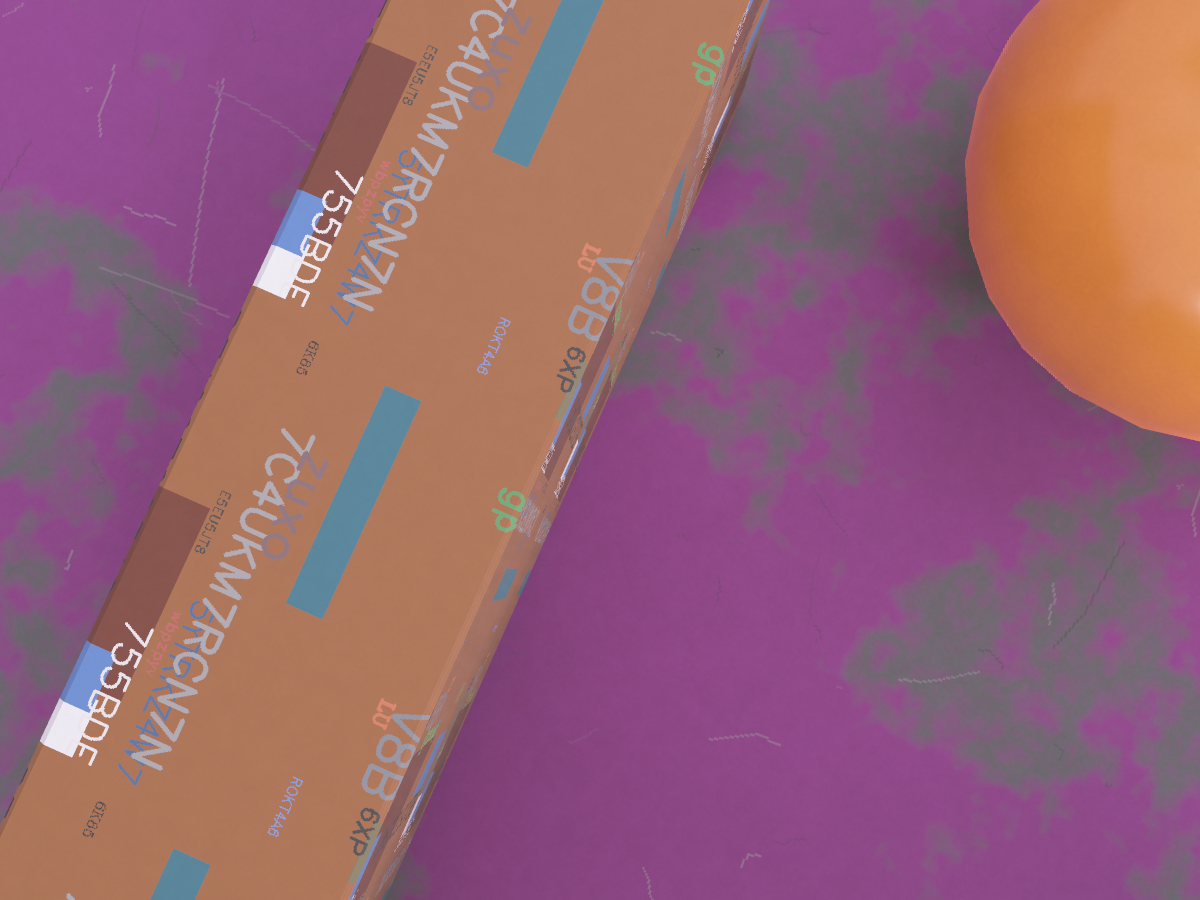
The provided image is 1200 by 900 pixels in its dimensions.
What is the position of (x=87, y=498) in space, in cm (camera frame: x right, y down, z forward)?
(-8.8, 0.8, 26.1)

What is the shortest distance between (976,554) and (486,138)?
4.98 inches

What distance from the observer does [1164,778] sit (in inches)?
10.13

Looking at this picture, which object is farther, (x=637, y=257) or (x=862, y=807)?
(x=862, y=807)

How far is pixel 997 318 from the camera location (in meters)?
0.264

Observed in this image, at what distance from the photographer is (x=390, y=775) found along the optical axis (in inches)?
6.70

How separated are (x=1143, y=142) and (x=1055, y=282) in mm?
23

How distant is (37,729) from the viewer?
0.846 ft

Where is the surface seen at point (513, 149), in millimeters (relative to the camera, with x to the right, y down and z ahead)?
(-10, -35, 176)

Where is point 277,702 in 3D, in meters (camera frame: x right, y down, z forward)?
(-0.036, 0.028, 0.171)

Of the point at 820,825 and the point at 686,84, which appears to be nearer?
the point at 686,84

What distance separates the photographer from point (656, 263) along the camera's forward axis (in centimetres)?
22.7

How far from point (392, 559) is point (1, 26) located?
0.503 ft

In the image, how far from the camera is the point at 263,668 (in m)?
0.171

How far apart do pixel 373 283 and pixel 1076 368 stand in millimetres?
107

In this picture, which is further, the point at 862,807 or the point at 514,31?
the point at 862,807

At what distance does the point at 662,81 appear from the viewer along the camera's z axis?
0.177 meters

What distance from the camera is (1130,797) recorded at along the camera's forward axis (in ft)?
0.843

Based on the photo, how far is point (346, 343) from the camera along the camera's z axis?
6.86 inches

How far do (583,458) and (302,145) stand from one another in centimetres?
7.4
